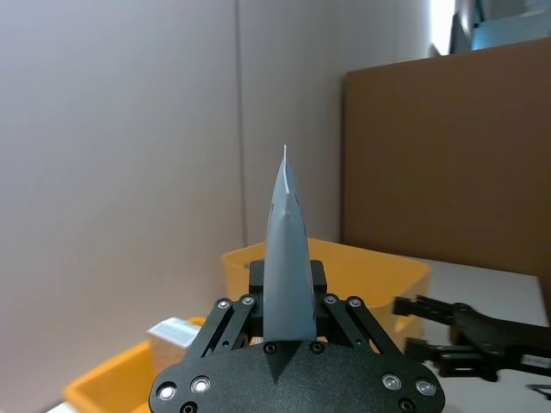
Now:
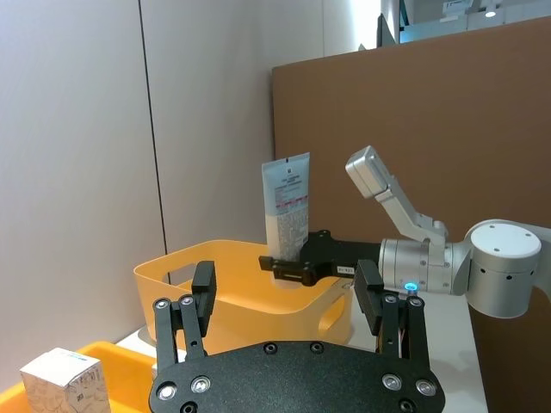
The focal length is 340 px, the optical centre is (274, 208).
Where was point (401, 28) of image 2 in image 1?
[476, 25]
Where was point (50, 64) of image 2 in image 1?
[168, 74]
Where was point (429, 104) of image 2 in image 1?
[511, 111]
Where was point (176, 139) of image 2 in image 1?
[259, 140]
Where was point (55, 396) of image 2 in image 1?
[177, 355]
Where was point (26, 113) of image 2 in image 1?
[148, 116]
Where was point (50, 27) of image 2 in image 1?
[170, 43]
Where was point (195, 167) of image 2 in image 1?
[273, 166]
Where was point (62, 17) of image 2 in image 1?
[179, 34]
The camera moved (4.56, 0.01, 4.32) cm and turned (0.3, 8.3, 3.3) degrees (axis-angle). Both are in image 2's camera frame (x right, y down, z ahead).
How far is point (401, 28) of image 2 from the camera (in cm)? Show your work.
Match in image 1: (476, 25)
Lens distortion: small
Corrected for the turn = (476, 25) rotated by (-0.3, -8.3, -3.3) degrees = (404, 30)
Parallax in x = 404 - 401 = 3 px, too small to triangulate
Estimated depth ≈ 290.6 cm
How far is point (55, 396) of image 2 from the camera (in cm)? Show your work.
Match in image 1: (177, 355)
Lens distortion: small
Corrected for the turn = (177, 355) rotated by (-0.3, -8.3, -3.3) degrees = (130, 372)
Parallax in x = 130 - 55 = 75 px
Pixels from centre = 130 - 274 = -144 px
Depth = (focal length * move right - pixels from centre * move ahead) / parallax = (340 * 4.56 - (-144) * 4.32) / 75 = (1550.4 - (-622.08)) / 75 = 2172.48 / 75 = 29.0 cm
